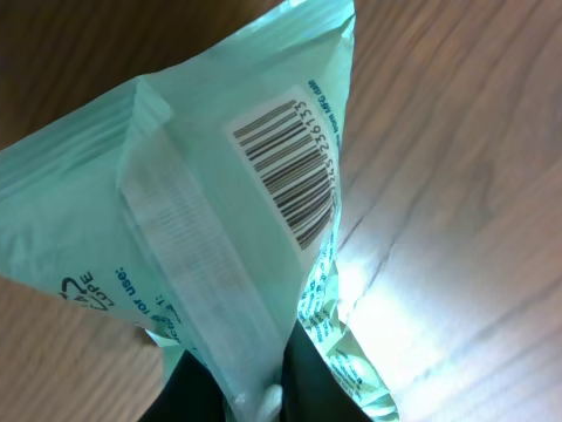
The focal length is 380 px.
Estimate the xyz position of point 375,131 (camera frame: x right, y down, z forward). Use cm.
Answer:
(2.9, -2.5, 12.4)

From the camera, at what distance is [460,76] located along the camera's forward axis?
0.12 metres

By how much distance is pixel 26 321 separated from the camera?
0.12 m

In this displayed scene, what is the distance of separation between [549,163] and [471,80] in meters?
0.04

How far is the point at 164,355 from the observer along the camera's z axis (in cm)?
13.6

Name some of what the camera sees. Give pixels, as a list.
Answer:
- pale green packet (210, 201)

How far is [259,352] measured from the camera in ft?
0.22

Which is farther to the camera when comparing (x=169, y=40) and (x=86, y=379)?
(x=86, y=379)

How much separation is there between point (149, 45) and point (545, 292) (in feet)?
0.56

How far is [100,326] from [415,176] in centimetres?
12.0

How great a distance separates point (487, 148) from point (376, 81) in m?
0.05

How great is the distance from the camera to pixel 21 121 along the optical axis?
100 mm

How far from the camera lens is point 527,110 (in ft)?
0.43

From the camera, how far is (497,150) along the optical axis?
0.439 feet

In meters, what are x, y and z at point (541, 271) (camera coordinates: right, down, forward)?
(0.100, 0.023, 0.156)

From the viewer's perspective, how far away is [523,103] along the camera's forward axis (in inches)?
5.12

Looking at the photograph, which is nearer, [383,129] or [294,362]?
[294,362]

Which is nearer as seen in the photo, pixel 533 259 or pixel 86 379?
pixel 86 379
